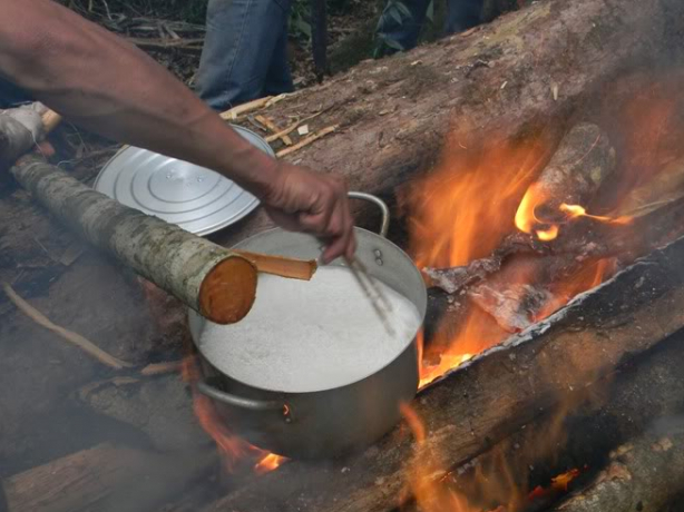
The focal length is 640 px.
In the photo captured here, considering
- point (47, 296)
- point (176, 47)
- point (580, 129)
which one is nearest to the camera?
point (47, 296)

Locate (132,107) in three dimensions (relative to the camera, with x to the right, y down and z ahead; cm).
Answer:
(-57, -41, 175)

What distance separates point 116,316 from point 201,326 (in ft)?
2.50

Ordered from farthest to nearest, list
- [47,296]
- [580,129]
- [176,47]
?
1. [176,47]
2. [580,129]
3. [47,296]

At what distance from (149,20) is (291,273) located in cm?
603

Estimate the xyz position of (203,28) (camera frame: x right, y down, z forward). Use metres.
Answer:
(-1.46, -2.39, 6.79)

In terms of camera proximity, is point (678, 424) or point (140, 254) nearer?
point (140, 254)

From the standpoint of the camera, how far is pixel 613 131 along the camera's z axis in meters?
3.54

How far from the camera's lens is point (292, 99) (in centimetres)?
351

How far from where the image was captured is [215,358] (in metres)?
2.13

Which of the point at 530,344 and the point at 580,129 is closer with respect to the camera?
the point at 530,344

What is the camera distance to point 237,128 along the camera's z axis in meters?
2.99

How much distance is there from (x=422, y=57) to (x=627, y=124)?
1.20 meters

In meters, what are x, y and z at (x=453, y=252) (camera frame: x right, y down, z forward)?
(0.57, -0.02, 3.27)

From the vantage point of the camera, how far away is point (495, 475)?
226cm

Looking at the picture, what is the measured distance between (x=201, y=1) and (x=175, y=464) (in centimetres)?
573

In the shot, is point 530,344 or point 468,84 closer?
point 530,344

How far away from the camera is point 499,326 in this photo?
2790mm

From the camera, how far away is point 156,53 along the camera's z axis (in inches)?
258

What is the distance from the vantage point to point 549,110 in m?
3.35

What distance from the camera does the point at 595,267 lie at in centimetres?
294

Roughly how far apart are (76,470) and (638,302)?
7.61 feet

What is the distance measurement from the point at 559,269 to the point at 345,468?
139cm
